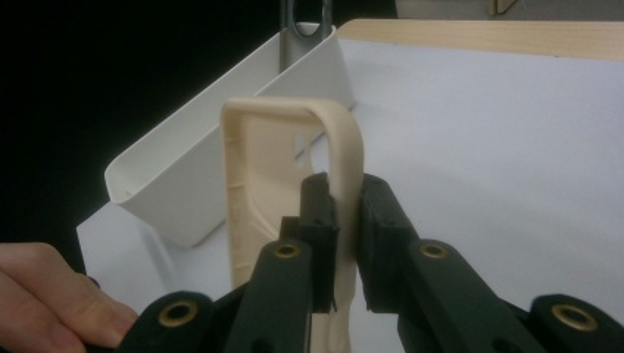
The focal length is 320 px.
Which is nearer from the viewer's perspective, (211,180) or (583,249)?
(583,249)

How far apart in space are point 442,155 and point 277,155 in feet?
0.692

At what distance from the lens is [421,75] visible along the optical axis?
381 mm

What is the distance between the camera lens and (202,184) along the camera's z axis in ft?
1.023

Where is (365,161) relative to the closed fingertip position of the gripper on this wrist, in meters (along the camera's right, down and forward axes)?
(0.046, -0.022, 0.212)

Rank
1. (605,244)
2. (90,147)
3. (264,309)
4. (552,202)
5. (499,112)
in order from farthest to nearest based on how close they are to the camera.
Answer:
1. (90,147)
2. (499,112)
3. (552,202)
4. (605,244)
5. (264,309)

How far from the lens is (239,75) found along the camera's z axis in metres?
0.383

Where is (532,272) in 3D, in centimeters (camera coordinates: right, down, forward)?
(13.9, 6.1, 20.1)

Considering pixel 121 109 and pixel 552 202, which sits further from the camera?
pixel 121 109

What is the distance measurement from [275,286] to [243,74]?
14.53 inches

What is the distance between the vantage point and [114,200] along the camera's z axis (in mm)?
280

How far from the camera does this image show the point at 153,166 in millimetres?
367

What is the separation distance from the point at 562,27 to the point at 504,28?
0.206 ft

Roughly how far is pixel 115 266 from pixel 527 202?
426 millimetres

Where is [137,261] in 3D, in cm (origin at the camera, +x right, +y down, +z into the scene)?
(-20.1, 9.8, 36.7)

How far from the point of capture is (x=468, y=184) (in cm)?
26.0

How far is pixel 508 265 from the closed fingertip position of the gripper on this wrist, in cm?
16.3

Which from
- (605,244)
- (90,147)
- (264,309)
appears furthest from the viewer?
(90,147)

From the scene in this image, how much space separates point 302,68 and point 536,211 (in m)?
0.235

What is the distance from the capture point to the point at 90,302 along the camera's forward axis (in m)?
0.128

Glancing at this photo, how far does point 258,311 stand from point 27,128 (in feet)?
2.061

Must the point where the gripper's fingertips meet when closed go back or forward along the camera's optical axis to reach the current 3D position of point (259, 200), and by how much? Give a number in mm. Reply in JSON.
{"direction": "forward", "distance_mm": 34}

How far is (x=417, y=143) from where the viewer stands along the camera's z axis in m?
0.312

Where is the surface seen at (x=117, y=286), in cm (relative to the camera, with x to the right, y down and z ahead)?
(-21.6, 12.2, 35.2)

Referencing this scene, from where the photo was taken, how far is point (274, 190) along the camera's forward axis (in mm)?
132

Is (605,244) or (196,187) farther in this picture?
(196,187)

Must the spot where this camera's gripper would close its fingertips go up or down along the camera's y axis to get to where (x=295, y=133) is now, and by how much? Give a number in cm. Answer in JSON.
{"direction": "up", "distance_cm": 2.2}
